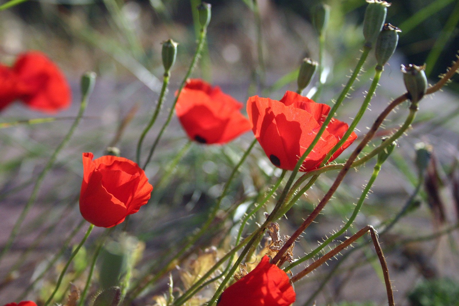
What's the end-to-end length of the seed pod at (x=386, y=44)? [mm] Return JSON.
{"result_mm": 18}
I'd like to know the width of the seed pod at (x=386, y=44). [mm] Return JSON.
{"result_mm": 9}
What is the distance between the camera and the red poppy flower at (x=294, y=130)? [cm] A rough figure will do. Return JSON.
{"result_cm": 30}
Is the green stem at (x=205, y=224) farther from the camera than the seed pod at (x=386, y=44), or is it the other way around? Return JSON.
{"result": "green stem"}
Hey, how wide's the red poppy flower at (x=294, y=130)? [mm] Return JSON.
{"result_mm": 49}
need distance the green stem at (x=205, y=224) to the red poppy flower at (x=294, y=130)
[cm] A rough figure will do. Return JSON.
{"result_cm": 7}
